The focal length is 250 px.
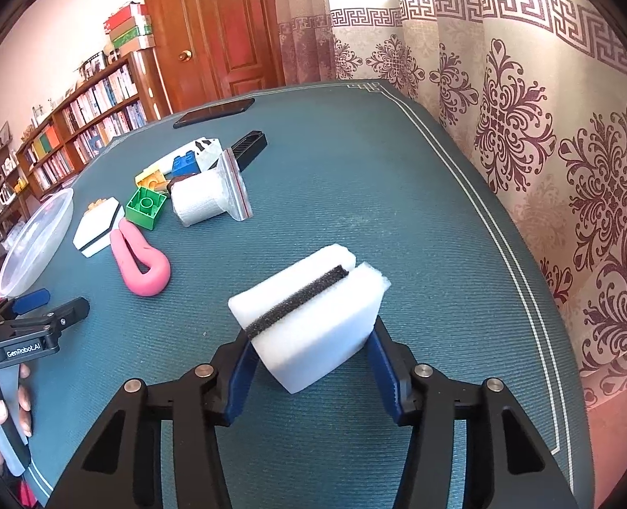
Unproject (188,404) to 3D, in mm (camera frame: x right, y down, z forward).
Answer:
(-36, 43, 57)

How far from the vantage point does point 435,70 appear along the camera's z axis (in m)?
0.272

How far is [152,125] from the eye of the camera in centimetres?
49.3

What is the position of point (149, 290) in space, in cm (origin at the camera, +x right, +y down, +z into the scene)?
(-11.2, 2.5, 14.6)

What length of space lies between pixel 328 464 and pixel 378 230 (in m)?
0.146

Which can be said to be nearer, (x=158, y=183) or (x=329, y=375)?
(x=329, y=375)

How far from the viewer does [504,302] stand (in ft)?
0.410

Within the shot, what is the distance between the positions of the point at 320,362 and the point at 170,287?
0.414ft

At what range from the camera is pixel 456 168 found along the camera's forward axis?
220 millimetres

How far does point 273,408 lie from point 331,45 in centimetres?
88.3

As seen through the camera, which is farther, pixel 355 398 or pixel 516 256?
pixel 516 256

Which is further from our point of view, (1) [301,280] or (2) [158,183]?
(2) [158,183]

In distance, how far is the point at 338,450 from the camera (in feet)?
0.296

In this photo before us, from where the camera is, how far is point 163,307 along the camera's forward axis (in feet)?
0.492

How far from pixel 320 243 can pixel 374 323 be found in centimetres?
7.7

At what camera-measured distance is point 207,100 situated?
3.803ft

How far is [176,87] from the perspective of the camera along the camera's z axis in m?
1.072

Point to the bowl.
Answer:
(35, 245)

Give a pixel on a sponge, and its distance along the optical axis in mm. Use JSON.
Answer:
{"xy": [311, 311], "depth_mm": 79}
